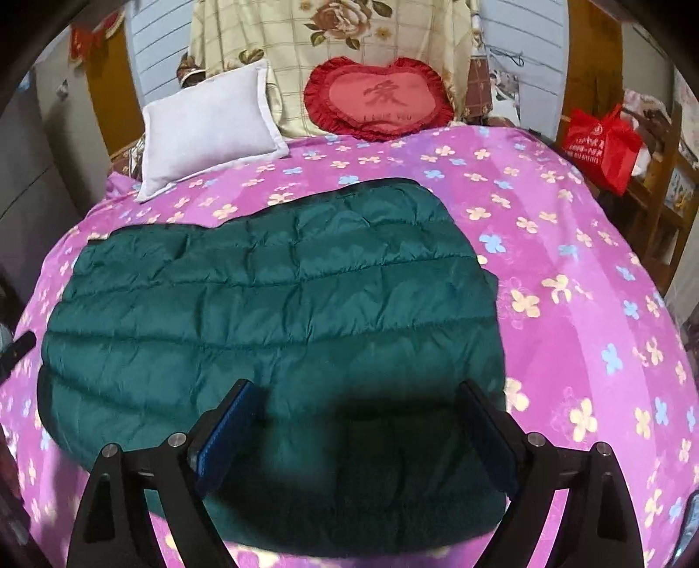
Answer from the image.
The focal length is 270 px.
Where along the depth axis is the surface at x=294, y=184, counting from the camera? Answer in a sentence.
The picture puts the surface at x=294, y=184 at a depth of 42.6 cm.

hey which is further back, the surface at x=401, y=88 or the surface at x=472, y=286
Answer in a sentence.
Ranking the surface at x=401, y=88 and the surface at x=472, y=286 by depth, the farther comes out as the surface at x=401, y=88.

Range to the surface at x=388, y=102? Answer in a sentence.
From the lens, the surface at x=388, y=102 is about 61.0 cm away.

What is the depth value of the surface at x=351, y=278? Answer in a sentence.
In this image, the depth of the surface at x=351, y=278 is roughly 16.1 cm.

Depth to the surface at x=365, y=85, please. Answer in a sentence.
The depth of the surface at x=365, y=85 is 60.5 cm.

